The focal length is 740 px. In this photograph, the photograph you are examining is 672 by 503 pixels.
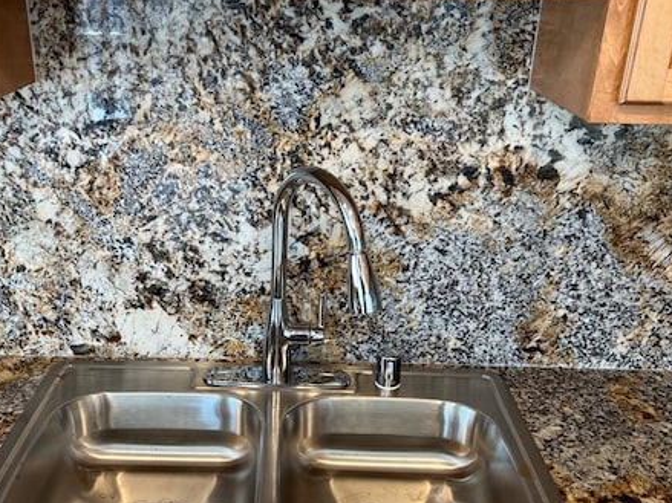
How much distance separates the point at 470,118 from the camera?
125 centimetres

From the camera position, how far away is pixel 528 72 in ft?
4.04

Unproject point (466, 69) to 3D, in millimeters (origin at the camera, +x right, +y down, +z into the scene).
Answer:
(209, -295, 1230)

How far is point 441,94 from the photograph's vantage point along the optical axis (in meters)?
1.24

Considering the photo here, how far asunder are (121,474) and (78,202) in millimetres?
482

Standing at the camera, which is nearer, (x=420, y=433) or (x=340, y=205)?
(x=340, y=205)

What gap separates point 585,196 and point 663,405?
0.38 meters

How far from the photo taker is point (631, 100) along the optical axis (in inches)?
36.9

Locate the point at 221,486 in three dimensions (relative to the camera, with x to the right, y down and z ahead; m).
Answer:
(-0.20, 0.40, 1.23)

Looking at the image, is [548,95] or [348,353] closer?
[548,95]

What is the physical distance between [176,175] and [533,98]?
1.99 ft

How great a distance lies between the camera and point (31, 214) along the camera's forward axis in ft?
4.17

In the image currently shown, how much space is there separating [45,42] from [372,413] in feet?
2.75

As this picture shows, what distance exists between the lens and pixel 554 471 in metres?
1.10

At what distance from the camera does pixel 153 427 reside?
1.31 m

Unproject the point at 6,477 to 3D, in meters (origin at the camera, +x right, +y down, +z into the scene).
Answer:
(-0.48, 0.33, 1.03)

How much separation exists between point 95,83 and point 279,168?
0.34 meters

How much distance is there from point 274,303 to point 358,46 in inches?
17.5

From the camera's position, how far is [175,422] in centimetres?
130

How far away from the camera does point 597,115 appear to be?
3.18 ft
